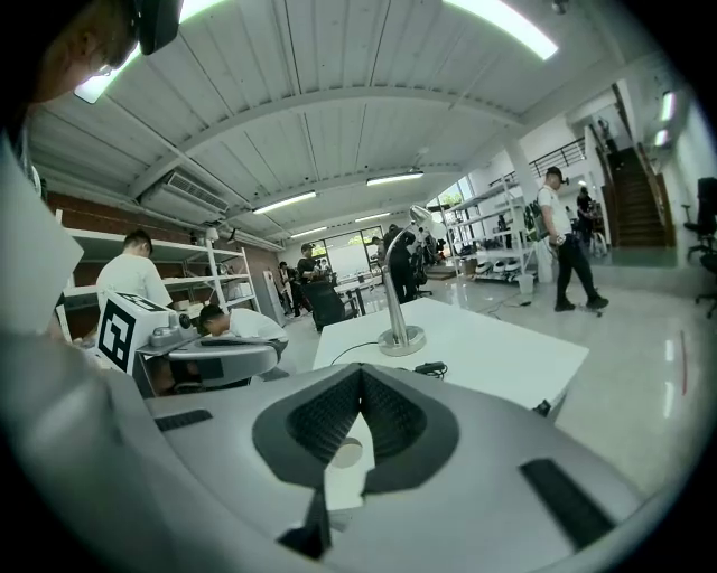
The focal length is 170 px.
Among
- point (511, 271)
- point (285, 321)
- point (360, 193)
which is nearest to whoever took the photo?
point (511, 271)

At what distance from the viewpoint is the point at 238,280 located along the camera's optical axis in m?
3.02

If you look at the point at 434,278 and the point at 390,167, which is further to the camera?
the point at 434,278

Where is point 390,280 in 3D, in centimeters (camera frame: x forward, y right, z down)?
(48.6, 8.7, -0.8)

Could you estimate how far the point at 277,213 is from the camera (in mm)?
3797

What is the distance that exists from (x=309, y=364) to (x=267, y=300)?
8.331 ft

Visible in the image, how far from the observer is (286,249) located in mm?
4927

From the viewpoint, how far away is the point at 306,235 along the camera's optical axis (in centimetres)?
480.2

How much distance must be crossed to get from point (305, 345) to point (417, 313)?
2.60m

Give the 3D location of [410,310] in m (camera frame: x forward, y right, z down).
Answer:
(0.792, 0.242, 0.132)

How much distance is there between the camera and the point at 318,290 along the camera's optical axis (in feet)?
6.67

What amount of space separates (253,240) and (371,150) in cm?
357.7

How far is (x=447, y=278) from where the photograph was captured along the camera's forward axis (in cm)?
452.0

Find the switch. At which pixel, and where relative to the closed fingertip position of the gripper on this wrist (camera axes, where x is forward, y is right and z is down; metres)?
(428, 368), offset (0.218, 0.152, 0.130)

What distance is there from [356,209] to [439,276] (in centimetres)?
307.2

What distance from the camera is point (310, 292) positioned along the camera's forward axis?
205.7 centimetres

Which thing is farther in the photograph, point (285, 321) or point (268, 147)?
point (285, 321)

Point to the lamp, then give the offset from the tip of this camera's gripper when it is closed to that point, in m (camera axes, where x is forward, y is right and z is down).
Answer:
(400, 335), offset (0.379, 0.127, 0.102)

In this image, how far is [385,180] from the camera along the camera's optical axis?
2872 mm
